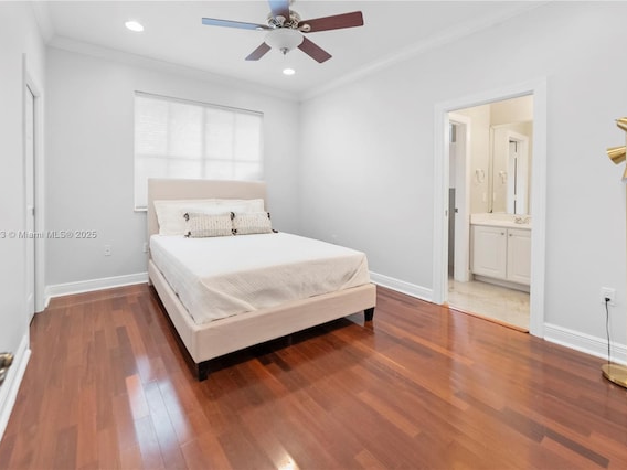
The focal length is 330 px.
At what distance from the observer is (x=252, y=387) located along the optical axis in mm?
1921

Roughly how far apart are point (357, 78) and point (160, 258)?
124 inches

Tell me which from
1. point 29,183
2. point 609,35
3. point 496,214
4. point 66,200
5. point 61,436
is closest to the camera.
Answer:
point 61,436

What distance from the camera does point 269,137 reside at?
4958 mm

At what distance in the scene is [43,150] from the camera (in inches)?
118

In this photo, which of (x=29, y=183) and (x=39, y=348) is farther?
(x=29, y=183)

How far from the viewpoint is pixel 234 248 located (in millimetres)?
2877

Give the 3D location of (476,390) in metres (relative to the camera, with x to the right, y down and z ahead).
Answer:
(0.94, 0.90, 1.91)

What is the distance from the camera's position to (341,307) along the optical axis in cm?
268

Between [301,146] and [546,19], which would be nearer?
[546,19]

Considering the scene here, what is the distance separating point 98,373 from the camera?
203cm

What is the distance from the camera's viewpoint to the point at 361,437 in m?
1.53

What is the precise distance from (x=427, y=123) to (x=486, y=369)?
2.36 meters

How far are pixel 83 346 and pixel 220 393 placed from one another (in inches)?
49.7

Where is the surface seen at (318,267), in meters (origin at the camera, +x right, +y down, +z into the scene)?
(0.04, 0.26, 2.56)

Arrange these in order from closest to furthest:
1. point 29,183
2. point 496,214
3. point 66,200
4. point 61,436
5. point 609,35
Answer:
point 61,436 < point 609,35 < point 29,183 < point 66,200 < point 496,214

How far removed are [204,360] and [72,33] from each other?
11.3 ft

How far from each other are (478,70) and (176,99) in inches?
134

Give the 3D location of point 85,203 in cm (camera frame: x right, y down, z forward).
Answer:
(-252, -35, 356)

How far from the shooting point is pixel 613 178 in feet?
7.36

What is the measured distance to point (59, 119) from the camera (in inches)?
132

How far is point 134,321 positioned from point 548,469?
2.96m

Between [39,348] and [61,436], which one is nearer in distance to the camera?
[61,436]
